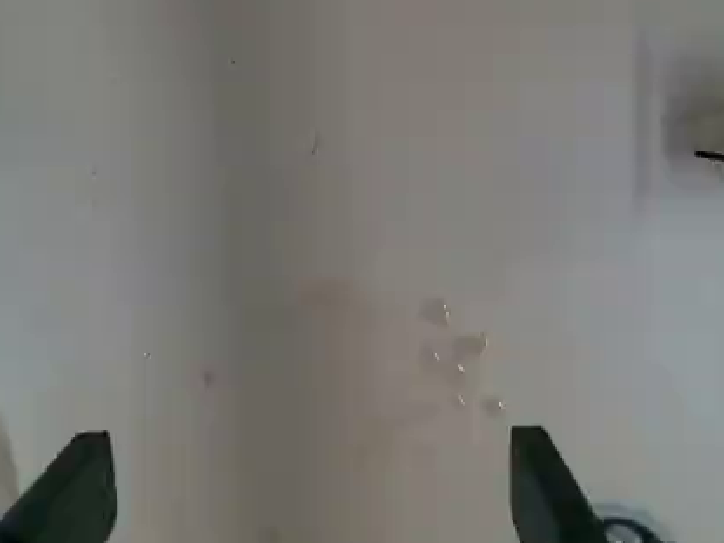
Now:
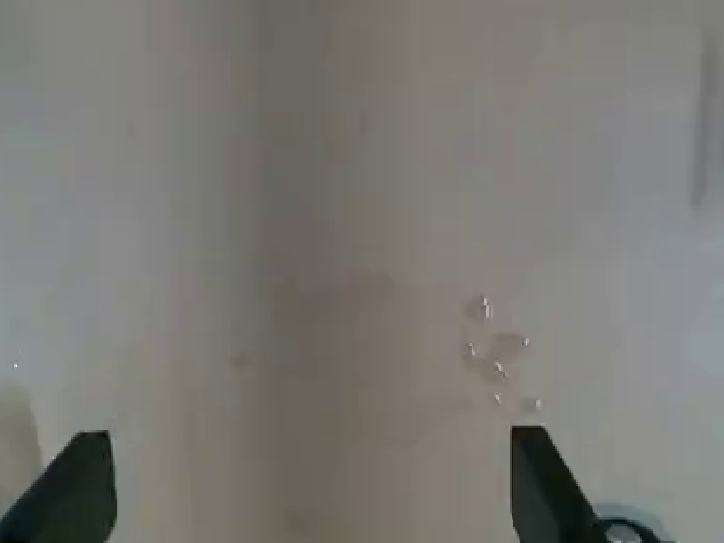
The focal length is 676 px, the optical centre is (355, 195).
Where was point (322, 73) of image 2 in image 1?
[276, 94]
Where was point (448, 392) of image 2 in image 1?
[412, 396]
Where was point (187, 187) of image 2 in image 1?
[151, 208]
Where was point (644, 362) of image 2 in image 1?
[600, 358]
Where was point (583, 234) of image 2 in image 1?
[533, 236]
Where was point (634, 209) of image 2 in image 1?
[580, 210]
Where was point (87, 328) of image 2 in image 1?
[60, 349]
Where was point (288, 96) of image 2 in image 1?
[244, 116]
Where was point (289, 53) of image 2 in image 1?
[243, 75]
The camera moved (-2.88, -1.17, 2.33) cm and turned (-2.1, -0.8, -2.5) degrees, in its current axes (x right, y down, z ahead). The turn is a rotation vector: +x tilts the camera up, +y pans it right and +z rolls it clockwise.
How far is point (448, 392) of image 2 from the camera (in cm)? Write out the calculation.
Match in image 1: (412, 396)
Lens distortion: small
Without the rotation = (412, 396) rotated by (2.1, 0.8, 2.5) degrees = (413, 372)
Shift in x = 413 − 448 = -35 px
Pixels from centre = 413 − 355 = 58 px
Depth = (focal length × move right − pixels from centre × move ahead) / shift = (676 × (-2.88) − 58 × 2.33) / (-35) = (-1946.88 − 135.14) / (-35) = -2082.02 / (-35) = 59.5 cm
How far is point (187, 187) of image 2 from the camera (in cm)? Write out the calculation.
Match in image 1: (151, 208)
Lens distortion: small
Without the rotation = (151, 208) rotated by (2.1, 0.8, 2.5) degrees = (161, 175)
Shift in x = 161 − 187 = -26 px
Pixels from centre = 161 − 355 = -194 px
Depth = (focal length × move right − pixels from centre × move ahead) / shift = (676 × (-2.88) − (-194) × 2.33) / (-26) = (-1946.88 − (-452.02)) / (-26) = -1494.86 / (-26) = 57.5 cm
